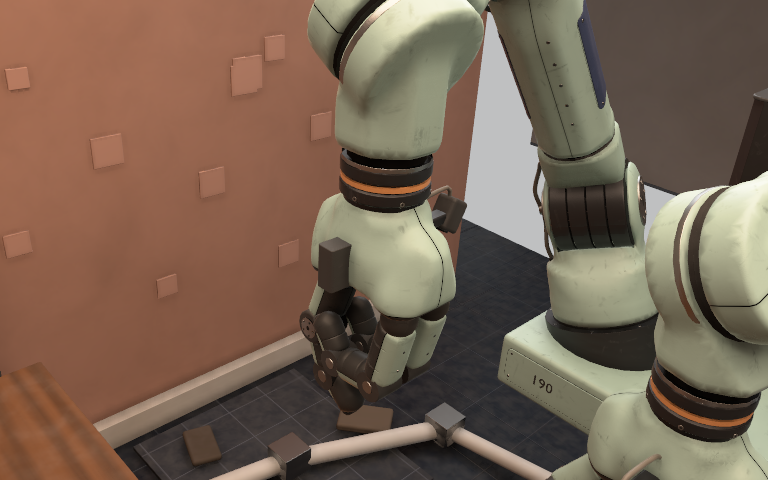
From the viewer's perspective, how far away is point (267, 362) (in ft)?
8.174

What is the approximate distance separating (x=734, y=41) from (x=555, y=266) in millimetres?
3384

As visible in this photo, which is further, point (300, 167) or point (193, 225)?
point (300, 167)

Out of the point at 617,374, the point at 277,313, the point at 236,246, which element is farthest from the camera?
the point at 277,313

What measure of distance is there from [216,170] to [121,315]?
0.491 meters

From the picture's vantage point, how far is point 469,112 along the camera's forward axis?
282.3 centimetres

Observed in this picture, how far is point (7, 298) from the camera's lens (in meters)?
1.799

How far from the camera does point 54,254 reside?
6.043ft

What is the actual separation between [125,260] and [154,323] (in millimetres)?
245

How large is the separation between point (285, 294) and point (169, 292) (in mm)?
460

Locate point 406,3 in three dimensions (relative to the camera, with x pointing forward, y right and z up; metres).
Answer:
(0.382, 0.012, 0.125)

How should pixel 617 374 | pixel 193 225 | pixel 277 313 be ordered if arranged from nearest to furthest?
pixel 617 374
pixel 193 225
pixel 277 313

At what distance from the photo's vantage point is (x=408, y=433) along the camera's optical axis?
2.198 metres

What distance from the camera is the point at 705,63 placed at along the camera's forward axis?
12.858ft

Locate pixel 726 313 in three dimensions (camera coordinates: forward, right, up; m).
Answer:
(0.362, 0.171, -0.037)

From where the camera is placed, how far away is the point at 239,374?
2417 millimetres

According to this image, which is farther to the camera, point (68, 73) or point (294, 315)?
point (294, 315)

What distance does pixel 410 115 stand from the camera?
16.34 inches

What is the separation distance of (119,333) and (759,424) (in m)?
1.702

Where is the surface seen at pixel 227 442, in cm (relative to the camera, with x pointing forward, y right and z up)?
(219.6, -47.5, -61.4)

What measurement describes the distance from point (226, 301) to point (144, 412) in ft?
1.352

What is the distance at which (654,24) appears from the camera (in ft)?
13.325
